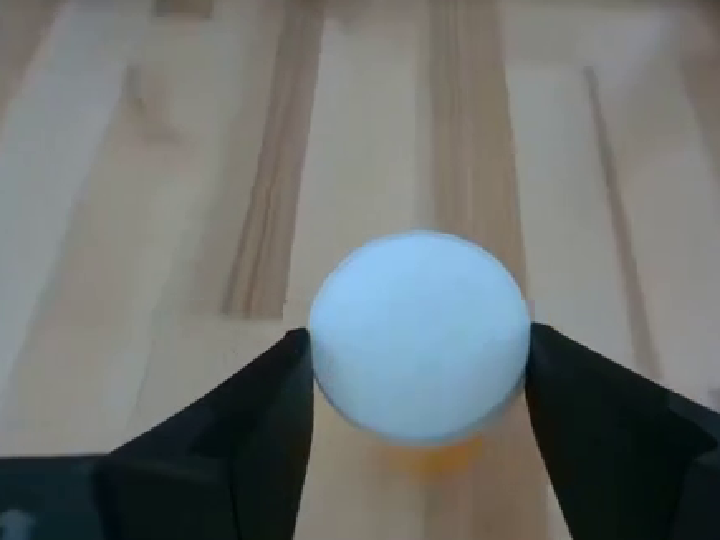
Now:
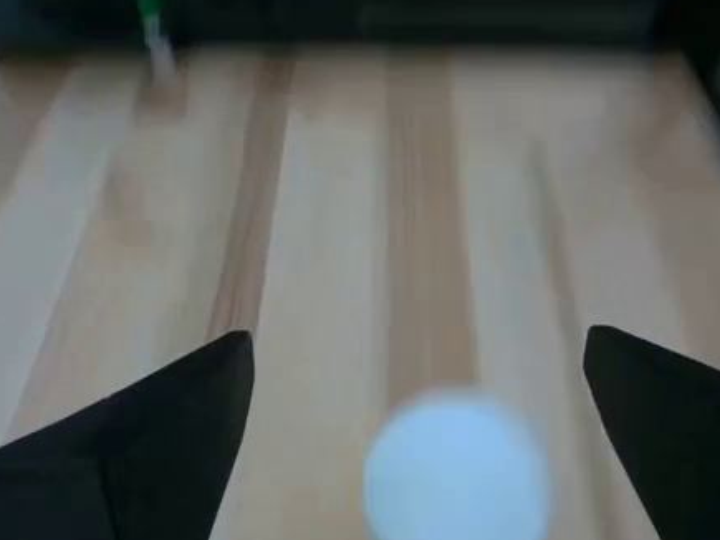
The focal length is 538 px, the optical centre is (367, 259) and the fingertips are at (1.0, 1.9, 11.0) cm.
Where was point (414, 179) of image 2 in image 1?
[460, 97]
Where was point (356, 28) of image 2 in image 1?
out of view
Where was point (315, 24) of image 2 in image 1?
out of view
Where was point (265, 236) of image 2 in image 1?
[301, 145]
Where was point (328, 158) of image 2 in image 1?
[368, 69]
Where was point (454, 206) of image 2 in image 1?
[502, 125]
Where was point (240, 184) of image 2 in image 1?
[273, 91]
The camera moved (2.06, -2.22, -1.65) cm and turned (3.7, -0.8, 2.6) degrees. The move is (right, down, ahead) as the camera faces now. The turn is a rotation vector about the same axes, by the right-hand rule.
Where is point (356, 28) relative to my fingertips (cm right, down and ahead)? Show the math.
Same point in image 1: out of view, so can't triangulate
Estimated depth: about 32.1 cm
Right of the camera = (x - centre x) * depth / focal length = (356 - 367) * 32.1 / 538 = -0.7 cm
Down from the camera = (y - centre y) * depth / focal length = (28 - 259) * 32.1 / 538 = -13.8 cm
From the fingertips = (right, down, depth) - fingertips = (-0.7, -13.8, 32.1) - (1.0, 1.9, 11.0) = (-1.7, -15.7, 21.1) cm
Would the fingertips close on that exact spot? no
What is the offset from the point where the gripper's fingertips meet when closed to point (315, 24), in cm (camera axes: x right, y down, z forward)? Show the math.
Same point in image 1: out of view, so can't triangulate
Estimated depth: about 31.9 cm
Right of the camera = (x - centre x) * depth / focal length = (315 - 367) * 31.9 / 538 = -3.1 cm
Down from the camera = (y - centre y) * depth / focal length = (24 - 259) * 31.9 / 538 = -13.9 cm
From the fingertips = (right, down, depth) - fingertips = (-3.1, -13.9, 31.9) - (1.0, 1.9, 11.0) = (-4.1, -15.8, 20.9) cm
Would the fingertips close on that exact spot? no
